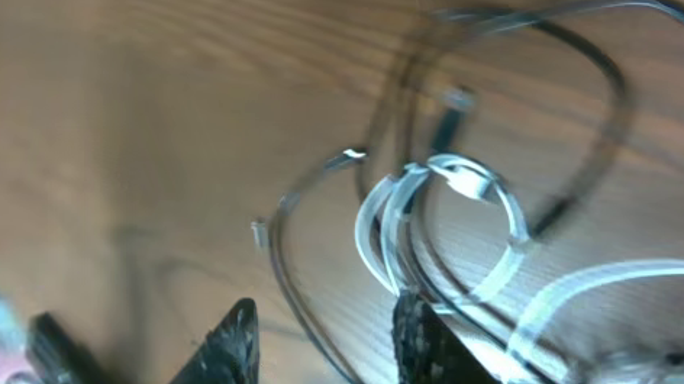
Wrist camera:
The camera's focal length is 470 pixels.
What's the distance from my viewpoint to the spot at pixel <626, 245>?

Roughly 9.4 in

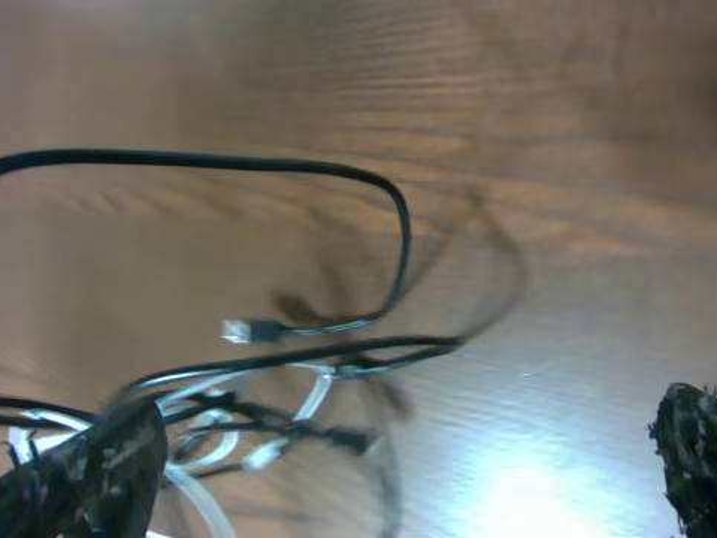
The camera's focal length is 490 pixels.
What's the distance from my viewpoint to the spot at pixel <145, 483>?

Roughly 3.6 in

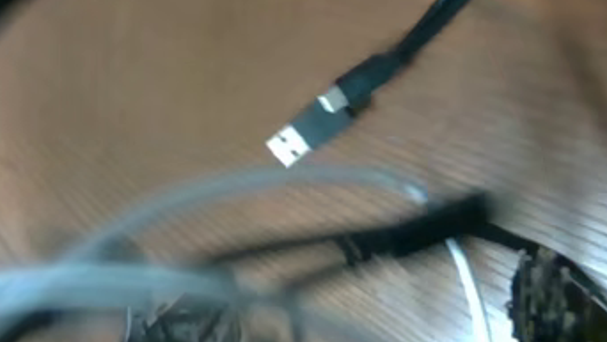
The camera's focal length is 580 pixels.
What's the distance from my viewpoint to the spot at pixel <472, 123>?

Roughly 7.4 in

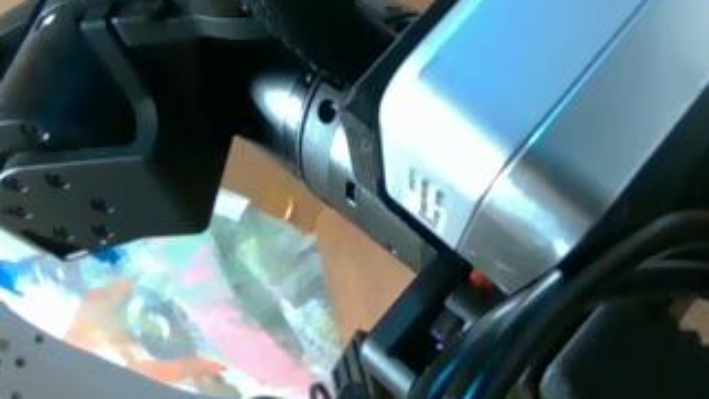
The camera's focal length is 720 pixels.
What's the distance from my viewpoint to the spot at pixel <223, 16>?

Roughly 6.3 in

